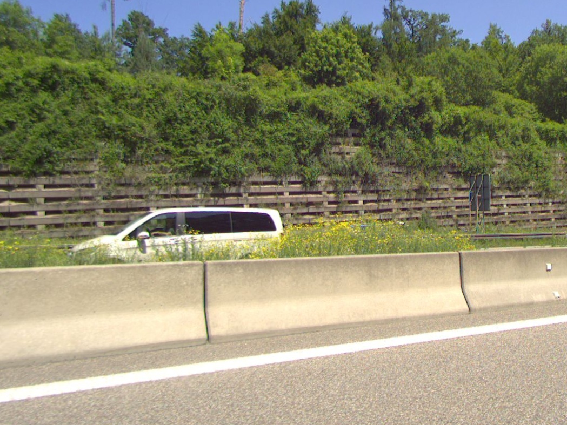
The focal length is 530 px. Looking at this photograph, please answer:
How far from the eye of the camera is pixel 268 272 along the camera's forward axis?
6220 mm

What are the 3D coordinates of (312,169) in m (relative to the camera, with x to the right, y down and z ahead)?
(1.76, -2.45, 31.33)

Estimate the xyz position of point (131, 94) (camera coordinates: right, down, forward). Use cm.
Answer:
(-755, -580, 2876)

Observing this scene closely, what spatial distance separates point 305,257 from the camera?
643cm

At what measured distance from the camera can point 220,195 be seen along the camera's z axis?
2957 centimetres

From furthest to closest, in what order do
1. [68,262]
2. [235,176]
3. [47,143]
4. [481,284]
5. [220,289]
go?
[235,176] → [47,143] → [481,284] → [68,262] → [220,289]

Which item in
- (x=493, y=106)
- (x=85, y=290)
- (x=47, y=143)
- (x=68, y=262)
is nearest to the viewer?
(x=85, y=290)

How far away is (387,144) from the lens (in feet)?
112

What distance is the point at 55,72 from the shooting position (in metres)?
28.0

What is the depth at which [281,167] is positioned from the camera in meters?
31.1

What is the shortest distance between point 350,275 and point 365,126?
91.8 ft

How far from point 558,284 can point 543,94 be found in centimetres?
4769

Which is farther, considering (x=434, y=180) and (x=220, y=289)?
(x=434, y=180)

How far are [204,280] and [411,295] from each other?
264cm

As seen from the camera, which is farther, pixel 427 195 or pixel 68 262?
pixel 427 195

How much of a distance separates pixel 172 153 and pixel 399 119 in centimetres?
1511

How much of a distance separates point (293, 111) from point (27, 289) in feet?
91.8

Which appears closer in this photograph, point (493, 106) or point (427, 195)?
point (427, 195)

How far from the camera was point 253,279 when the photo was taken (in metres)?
6.19

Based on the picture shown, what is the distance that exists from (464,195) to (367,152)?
8.24m

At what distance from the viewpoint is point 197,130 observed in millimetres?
29871

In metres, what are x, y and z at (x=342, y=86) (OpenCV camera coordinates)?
(3.85, -7.83, 34.15)

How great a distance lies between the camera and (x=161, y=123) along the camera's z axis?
95.8 feet
